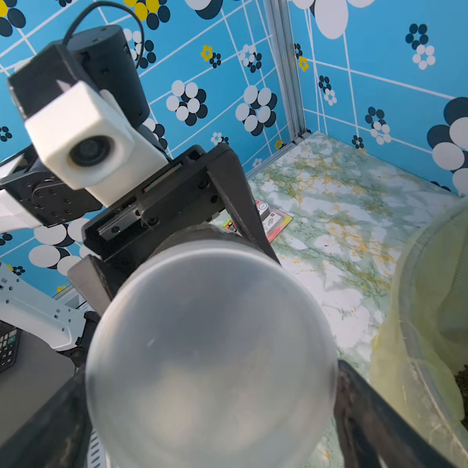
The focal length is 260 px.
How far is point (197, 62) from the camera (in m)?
0.660
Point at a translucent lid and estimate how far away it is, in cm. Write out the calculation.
Location: (210, 413)
Edge pixels: (89, 353), (335, 353)
Size in the image = 335 − 89 = 246 px
Real size ≈ 7.9 cm
Distance = focal length × real size ÷ size in the image = 260 × 7.9 ÷ 246 = 8.3 cm
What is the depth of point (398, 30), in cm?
45.8
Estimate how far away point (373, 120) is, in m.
0.600
